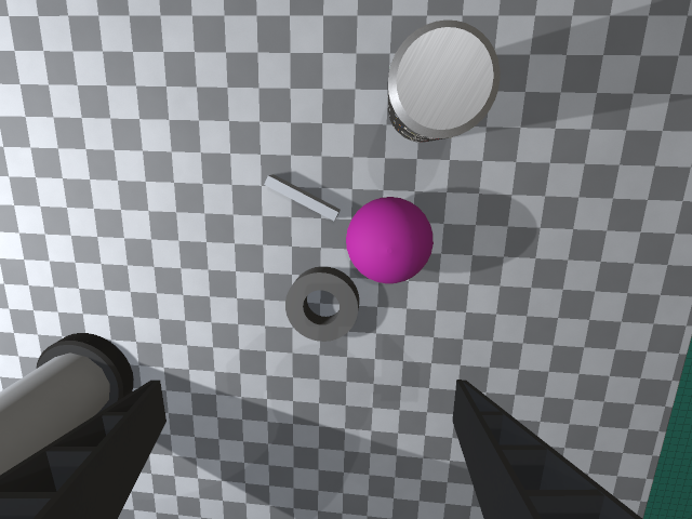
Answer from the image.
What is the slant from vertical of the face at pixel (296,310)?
around 89°
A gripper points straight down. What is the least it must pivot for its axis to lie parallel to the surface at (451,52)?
around 90°
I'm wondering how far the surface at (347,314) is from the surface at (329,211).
around 89 millimeters
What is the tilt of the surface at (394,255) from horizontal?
around 9°
